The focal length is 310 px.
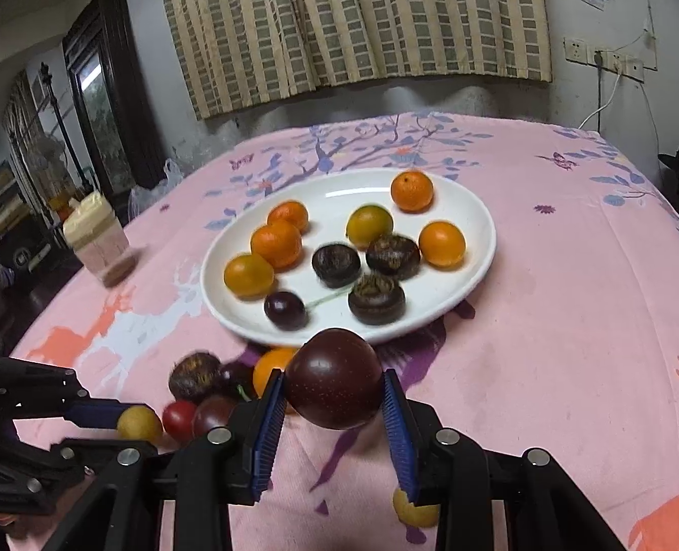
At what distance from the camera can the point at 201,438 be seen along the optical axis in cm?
7.1

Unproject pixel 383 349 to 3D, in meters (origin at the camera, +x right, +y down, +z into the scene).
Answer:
(0.028, 0.047, 0.195)

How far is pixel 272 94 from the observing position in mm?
976

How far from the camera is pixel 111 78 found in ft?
3.273

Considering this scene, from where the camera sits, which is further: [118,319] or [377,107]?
[377,107]

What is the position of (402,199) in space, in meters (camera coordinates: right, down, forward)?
(0.063, -0.077, 0.301)

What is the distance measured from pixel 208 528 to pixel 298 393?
6.5 cm

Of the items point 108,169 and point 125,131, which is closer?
point 125,131

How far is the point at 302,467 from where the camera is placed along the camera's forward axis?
0.145 metres

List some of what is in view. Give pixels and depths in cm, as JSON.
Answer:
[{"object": "pink deer-print cloth", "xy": [586, 309], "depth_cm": 17.5}, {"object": "lidded cup", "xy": [97, 243], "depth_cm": 31.7}, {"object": "white plate", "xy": [477, 218], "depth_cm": 24.7}, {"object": "dark purple plum", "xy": [334, 385], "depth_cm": 10.3}]

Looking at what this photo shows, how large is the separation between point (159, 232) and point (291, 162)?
0.257 m

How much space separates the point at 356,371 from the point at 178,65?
1668 millimetres

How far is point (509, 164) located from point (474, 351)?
34.1cm

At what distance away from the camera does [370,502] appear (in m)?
0.123

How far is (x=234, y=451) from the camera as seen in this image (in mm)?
70

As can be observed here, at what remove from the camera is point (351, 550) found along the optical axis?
0.103 metres

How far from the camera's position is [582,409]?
0.125 m

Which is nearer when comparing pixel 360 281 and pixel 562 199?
pixel 360 281
